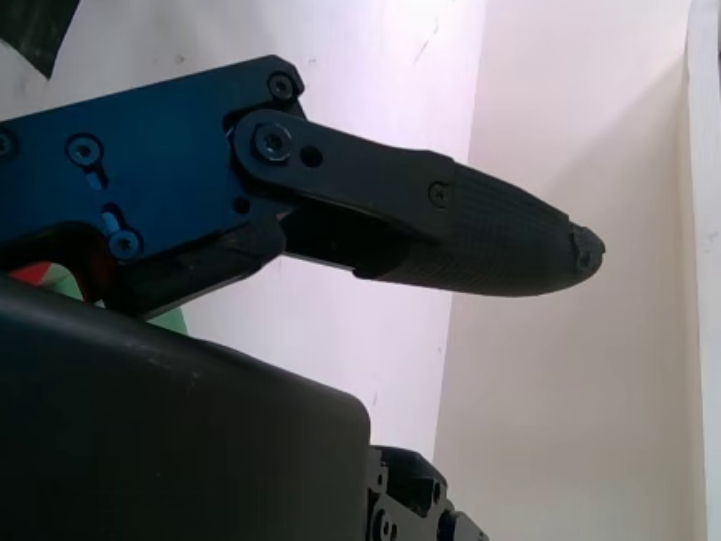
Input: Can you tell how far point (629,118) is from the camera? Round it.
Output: 86 cm
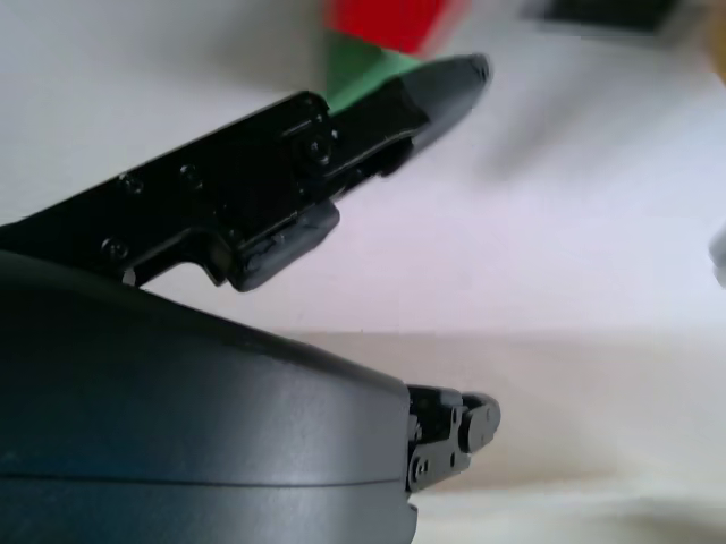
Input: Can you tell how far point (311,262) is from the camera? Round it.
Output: 49 cm
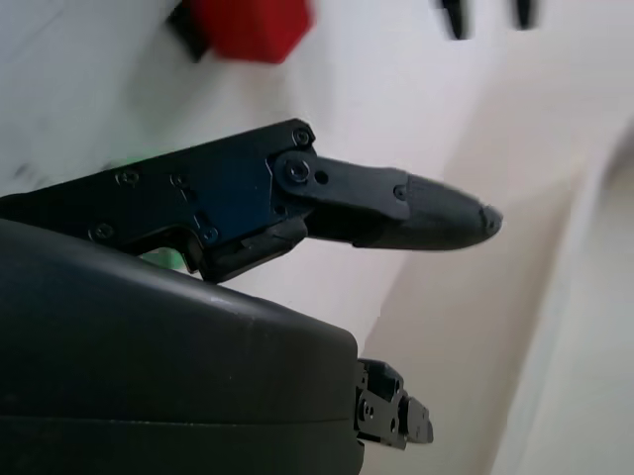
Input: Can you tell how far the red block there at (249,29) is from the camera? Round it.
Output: 20 cm
